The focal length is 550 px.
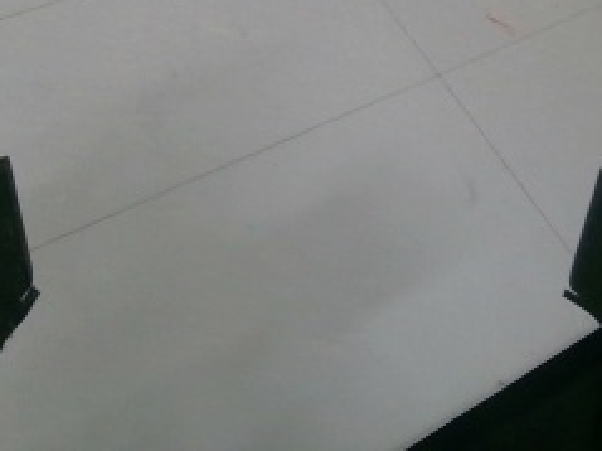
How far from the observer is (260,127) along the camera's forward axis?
0.639 ft

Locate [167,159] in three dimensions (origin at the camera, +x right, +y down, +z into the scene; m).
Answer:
(-0.046, -0.022, 0.184)

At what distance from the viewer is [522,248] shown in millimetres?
193

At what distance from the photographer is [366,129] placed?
0.662 ft

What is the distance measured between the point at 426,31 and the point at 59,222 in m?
0.159

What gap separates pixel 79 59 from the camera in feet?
0.636

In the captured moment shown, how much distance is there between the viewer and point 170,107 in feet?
0.631

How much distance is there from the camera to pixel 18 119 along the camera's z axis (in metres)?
0.180

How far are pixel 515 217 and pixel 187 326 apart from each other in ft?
0.391

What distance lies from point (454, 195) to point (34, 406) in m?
0.151

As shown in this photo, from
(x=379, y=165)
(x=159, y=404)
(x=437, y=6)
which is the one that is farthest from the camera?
(x=437, y=6)

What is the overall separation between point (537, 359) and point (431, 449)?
1.81 inches

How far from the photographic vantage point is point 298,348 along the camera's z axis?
0.166m

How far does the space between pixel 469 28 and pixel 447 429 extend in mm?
158

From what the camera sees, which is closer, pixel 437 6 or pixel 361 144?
pixel 361 144

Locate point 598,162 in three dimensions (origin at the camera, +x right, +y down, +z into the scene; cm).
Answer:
(11.2, -2.4, 21.3)

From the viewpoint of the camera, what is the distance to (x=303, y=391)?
6.34 inches

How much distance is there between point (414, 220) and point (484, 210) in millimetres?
27

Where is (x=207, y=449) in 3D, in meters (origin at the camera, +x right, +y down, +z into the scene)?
(-0.026, 0.062, 0.150)

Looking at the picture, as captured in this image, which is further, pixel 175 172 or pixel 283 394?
pixel 175 172

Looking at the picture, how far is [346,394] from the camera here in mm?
163

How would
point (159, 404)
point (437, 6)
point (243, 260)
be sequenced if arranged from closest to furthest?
point (159, 404) → point (243, 260) → point (437, 6)
